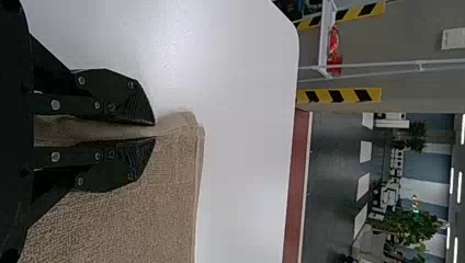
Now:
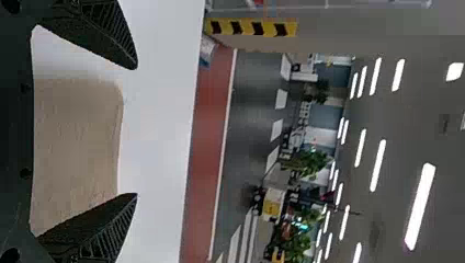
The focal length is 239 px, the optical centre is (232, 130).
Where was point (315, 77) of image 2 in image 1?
[406, 123]
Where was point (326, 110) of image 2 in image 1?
[426, 158]
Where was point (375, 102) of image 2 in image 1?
out of view
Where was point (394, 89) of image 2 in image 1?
out of view
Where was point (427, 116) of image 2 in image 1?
out of view
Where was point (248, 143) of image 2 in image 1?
[330, 205]
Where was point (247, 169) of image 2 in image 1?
[331, 235]
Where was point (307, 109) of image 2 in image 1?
[400, 157]
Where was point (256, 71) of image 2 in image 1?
[334, 127]
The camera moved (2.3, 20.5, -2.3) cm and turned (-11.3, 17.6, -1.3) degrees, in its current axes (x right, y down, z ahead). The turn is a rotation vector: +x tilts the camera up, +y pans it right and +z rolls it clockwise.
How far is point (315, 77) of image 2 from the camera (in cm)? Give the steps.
Same point in image 1: (406, 123)
Lens distortion: small
Corrected for the turn = (406, 123) rotated by (11.3, -17.6, 1.3) degrees = (315, 82)
Disparity in y = 82 - 77 = 5 px, too small to triangulate
Depth by eye ≈ 852.0 cm
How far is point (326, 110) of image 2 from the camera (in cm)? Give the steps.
Same point in image 1: (426, 158)
Lens distortion: small
Corrected for the turn = (426, 158) rotated by (11.3, -17.6, 1.3) degrees = (325, 113)
Disparity in y = 113 - 110 = 3 px, too small to triangulate
Depth by eye ≈ 1313.3 cm
